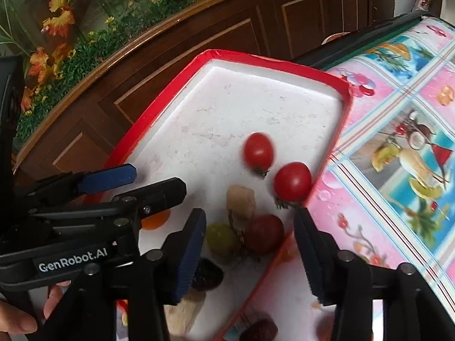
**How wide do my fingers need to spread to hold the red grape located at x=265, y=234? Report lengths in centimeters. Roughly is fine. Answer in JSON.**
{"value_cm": 3}

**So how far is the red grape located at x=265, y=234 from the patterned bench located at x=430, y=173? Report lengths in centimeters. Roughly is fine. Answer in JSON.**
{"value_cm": 17}

